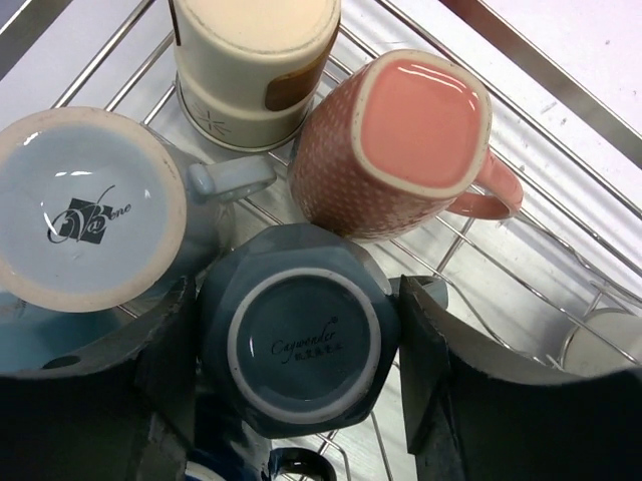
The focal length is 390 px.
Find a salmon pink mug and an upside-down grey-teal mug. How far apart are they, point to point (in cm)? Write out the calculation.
Salmon pink mug: pixel (406, 135), depth ≈ 13.5 cm
Upside-down grey-teal mug: pixel (296, 341), depth ≈ 11.9 cm
Offset across the image ≈ 7.6 cm
Depth offset = 13.5 − 11.9 = 1.6 cm
Total distance = √(offset across the image² + depth offset²) = √(7.6² + 1.6²) = 7.8 cm
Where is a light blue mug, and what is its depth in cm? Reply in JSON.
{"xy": [85, 205], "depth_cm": 12.6}
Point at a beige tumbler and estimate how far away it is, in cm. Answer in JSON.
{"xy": [250, 60], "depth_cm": 14.4}
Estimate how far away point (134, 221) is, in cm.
12.8
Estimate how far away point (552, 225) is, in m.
0.29
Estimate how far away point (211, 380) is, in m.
0.12
